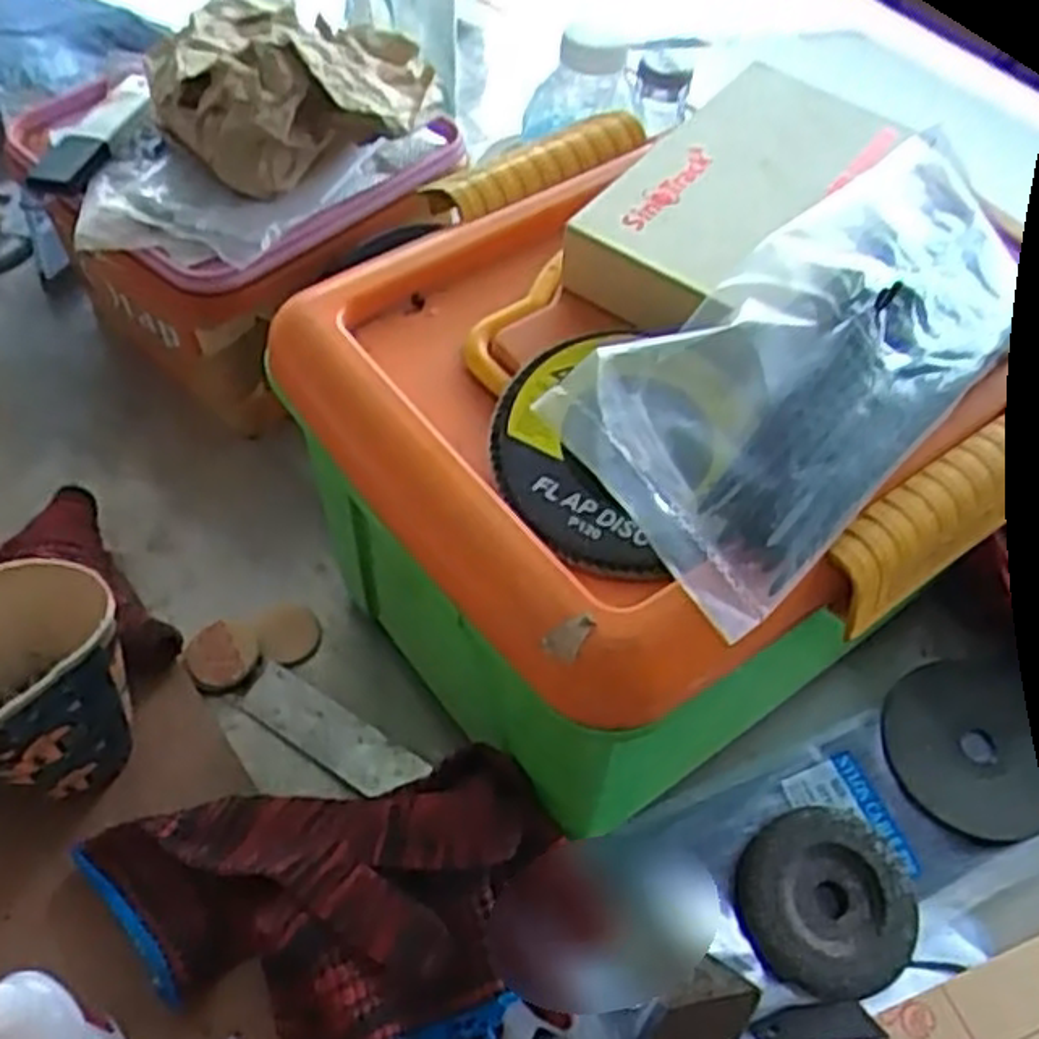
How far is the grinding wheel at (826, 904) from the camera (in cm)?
44.6
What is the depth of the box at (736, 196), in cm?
40.1
